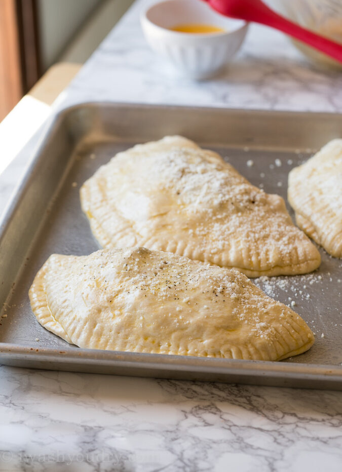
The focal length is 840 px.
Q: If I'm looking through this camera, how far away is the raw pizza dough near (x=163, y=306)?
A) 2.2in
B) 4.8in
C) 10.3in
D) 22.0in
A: D)
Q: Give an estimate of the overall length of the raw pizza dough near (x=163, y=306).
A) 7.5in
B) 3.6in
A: A)
